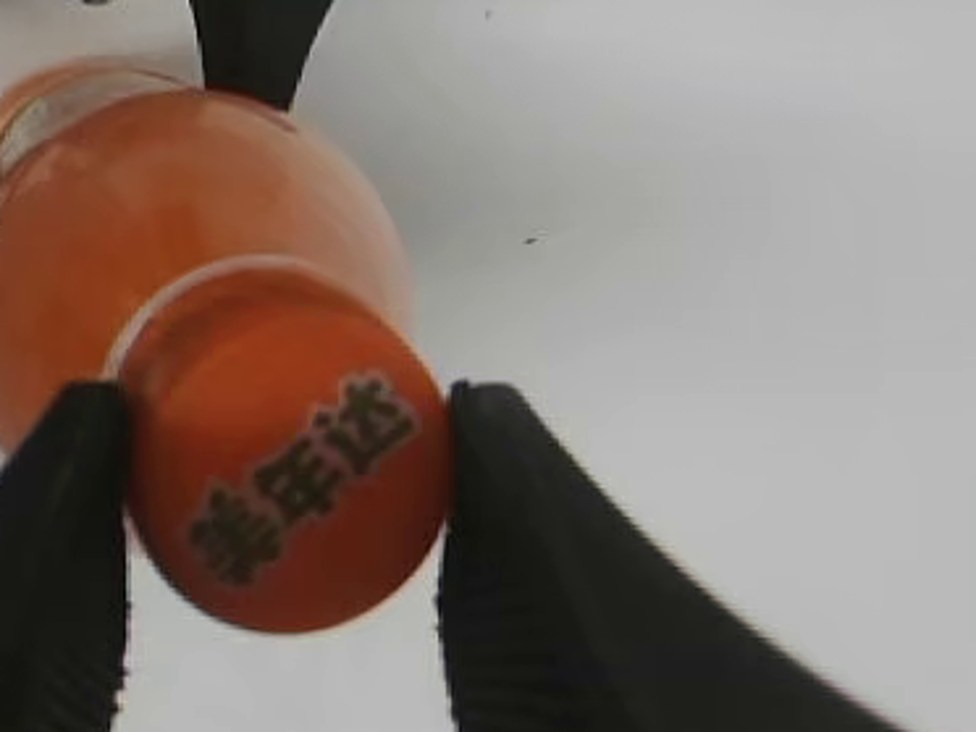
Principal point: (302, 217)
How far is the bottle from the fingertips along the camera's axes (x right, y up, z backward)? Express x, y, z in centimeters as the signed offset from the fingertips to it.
(-1.3, 2.3, -2.1)
